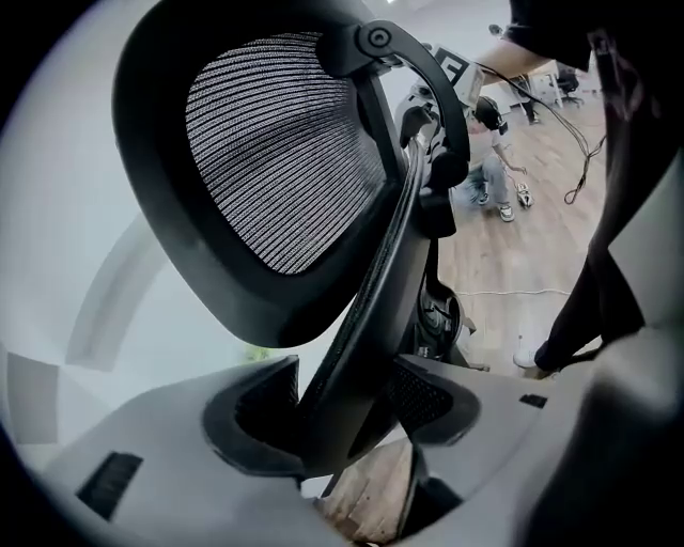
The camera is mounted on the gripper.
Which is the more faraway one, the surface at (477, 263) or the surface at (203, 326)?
surface at (477, 263)
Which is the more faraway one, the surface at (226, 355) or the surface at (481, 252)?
surface at (481, 252)
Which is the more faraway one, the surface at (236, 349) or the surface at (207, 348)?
surface at (236, 349)
